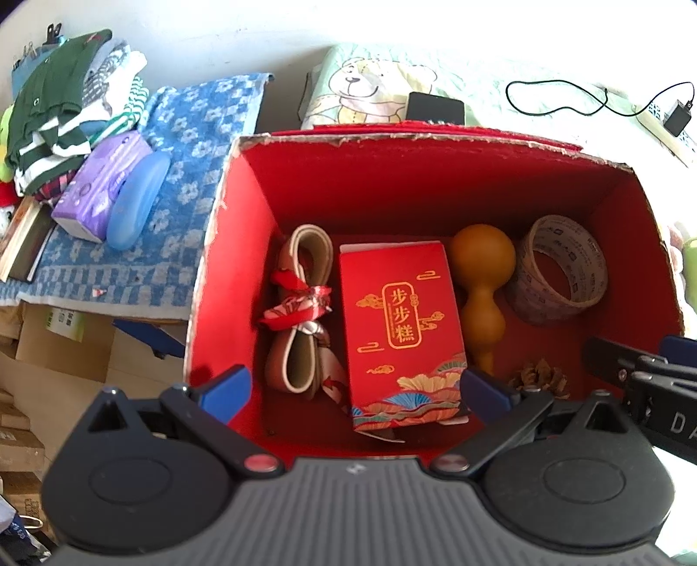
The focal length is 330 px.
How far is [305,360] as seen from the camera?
0.720 feet

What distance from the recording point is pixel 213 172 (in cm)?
35.6

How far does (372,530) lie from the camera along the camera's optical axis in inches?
1.67

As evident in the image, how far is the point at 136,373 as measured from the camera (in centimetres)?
100.2

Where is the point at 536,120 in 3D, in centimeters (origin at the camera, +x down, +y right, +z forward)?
(-23.6, 25.2, 35.9)

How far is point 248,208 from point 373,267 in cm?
9.8

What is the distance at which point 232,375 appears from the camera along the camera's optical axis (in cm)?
11.5

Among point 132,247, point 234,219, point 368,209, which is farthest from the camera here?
point 132,247

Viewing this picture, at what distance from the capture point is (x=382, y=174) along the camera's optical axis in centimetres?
21.2

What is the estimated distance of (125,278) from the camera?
312 millimetres

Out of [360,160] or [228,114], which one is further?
[228,114]

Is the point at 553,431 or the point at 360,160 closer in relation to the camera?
the point at 553,431

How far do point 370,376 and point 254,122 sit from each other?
37.8 centimetres

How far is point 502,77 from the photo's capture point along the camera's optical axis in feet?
1.30

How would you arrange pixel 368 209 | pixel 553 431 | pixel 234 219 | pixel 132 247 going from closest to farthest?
pixel 553 431
pixel 234 219
pixel 368 209
pixel 132 247

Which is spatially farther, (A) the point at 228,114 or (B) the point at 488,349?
(A) the point at 228,114

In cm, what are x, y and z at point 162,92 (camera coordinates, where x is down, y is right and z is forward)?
(-37.4, -36.9, 44.9)

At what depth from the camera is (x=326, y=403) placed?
234 millimetres

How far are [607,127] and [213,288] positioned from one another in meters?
0.59

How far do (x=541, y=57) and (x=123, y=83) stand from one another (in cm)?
71.0

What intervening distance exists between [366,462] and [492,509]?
28 millimetres

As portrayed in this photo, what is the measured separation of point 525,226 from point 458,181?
0.10 meters

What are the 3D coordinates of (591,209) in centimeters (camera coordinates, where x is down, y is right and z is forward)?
(-7.0, 20.6, 22.3)
